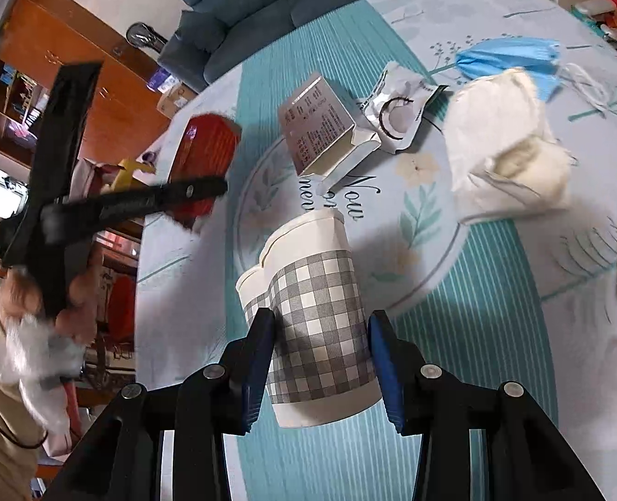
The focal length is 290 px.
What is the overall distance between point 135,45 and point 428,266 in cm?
274.7

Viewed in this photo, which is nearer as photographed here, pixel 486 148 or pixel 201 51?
pixel 486 148

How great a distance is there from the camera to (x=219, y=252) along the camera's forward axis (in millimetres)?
224

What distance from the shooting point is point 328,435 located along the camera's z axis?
0.465 ft

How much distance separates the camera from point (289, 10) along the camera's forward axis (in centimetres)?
104.8

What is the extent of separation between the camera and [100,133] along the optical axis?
2.00 meters

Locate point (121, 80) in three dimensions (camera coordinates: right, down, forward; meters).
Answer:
(-1.543, -1.373, 1.612)

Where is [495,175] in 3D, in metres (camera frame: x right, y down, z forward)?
(0.082, -0.033, 0.101)

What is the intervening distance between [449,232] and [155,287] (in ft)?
0.88

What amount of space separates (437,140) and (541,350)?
0.459 ft

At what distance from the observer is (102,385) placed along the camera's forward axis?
3.321ft

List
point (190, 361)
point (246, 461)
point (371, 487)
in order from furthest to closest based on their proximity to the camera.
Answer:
point (190, 361)
point (246, 461)
point (371, 487)

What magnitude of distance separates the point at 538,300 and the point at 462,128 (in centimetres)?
9.7

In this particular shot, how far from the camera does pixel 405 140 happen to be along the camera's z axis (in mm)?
169

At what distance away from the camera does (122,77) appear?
159.5 cm

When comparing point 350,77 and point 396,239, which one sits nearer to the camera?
point 396,239

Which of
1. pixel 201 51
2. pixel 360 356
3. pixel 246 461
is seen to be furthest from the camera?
pixel 201 51

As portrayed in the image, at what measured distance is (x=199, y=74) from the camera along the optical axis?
4.321 ft

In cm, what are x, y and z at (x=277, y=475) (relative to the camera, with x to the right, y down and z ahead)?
(-2.3, 15.4, 14.7)

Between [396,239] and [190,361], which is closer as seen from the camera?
[396,239]

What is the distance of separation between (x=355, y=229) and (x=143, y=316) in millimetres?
241

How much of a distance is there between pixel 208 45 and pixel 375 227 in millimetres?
1774

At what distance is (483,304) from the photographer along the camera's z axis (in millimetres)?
123
